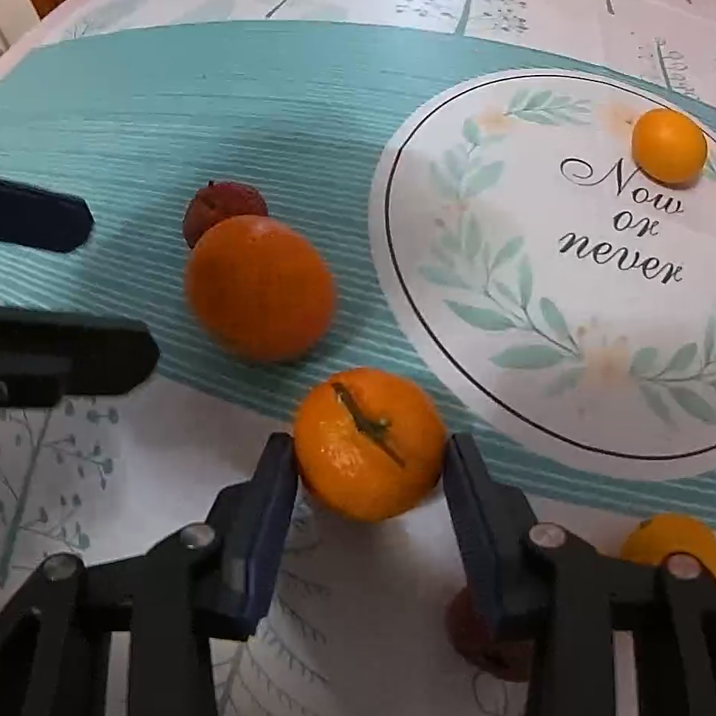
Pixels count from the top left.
Which direction, left or right, should a viewer glance to move from the small orange at (369,434) over to the red fruit at (223,200) in this picture?
(A) right (B) left
Answer: B
If the small orange at (369,434) were moved to the other side of the red fruit at (223,200), which way would it travel in the picture, left or right?
(A) left (B) right
Answer: A
If you cut the picture in two and binned the half with the white lettered plate at (623,322), which half, right or left, did you bin?
(A) right (B) left
Answer: A
